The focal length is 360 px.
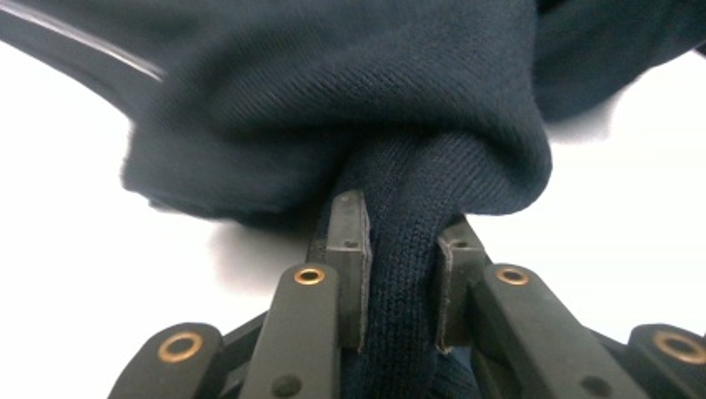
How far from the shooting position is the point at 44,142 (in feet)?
0.546

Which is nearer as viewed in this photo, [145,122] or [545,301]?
[545,301]

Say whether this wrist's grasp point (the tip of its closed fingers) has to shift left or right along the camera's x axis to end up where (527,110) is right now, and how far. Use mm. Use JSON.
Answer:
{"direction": "right", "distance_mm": 32}

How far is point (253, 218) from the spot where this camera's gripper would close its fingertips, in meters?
0.078

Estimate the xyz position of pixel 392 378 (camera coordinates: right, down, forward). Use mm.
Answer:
(9, 41, 82)

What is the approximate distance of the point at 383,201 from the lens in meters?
0.094

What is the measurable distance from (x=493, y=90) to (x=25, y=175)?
0.191 m

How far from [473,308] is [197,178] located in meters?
0.084

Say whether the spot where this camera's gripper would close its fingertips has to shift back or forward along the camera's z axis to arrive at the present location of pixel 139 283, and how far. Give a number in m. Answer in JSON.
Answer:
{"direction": "forward", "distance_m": 0.030}

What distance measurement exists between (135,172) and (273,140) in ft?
0.161

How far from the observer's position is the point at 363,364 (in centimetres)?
8.2

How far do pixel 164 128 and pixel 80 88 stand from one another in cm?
11.9

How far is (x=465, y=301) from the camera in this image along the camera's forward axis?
0.252 ft

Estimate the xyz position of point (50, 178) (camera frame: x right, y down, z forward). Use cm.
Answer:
(-13.4, -0.9, 15.8)

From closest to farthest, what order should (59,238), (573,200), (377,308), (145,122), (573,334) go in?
(573,334)
(377,308)
(145,122)
(59,238)
(573,200)

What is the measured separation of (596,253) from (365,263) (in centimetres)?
18.6

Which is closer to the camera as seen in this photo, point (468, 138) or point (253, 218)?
point (468, 138)

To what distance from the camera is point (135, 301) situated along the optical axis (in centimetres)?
13.9

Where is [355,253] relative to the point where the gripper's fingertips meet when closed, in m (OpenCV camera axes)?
(-0.009, 0.004, -0.038)

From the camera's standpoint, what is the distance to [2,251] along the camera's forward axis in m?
0.138

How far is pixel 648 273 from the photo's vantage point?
0.665 feet

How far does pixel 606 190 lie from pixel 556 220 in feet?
0.184

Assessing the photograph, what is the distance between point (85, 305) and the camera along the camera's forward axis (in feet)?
0.442

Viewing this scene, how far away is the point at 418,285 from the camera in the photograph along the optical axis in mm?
83

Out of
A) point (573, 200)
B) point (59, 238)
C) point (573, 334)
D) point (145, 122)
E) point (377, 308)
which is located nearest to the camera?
point (573, 334)

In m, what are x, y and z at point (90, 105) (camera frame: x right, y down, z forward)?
(-0.134, -0.048, 0.183)

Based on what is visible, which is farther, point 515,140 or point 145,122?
point 145,122
